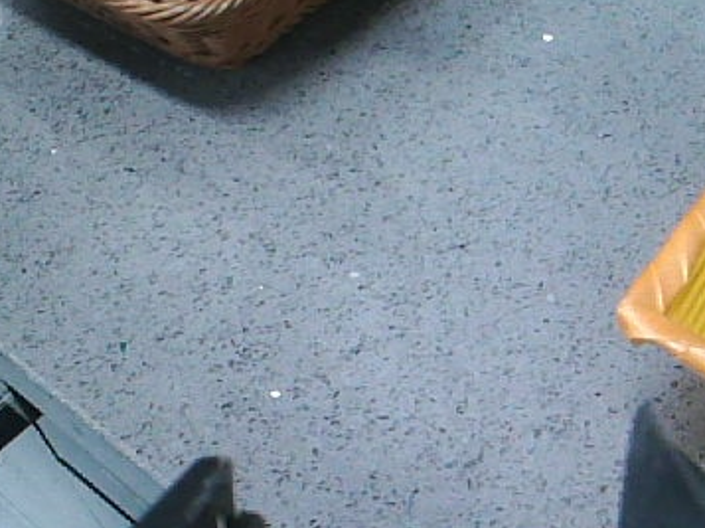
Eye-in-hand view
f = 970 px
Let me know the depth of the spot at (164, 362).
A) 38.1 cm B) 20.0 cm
A)

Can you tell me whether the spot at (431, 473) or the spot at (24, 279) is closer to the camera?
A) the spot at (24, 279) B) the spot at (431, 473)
B)

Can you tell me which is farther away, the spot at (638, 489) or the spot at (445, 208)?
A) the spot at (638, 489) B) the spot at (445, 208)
B)

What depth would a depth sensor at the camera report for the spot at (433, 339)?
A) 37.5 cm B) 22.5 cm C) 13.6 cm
A)

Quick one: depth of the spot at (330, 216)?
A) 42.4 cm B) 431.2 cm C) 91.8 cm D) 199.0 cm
A)

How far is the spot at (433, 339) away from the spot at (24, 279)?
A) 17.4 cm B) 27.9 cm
A)

